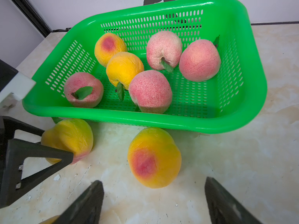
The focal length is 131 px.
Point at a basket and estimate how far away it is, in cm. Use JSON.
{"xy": [153, 122], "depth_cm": 15.5}
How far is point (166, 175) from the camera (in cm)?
16.3
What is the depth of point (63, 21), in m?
0.555
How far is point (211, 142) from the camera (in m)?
0.221
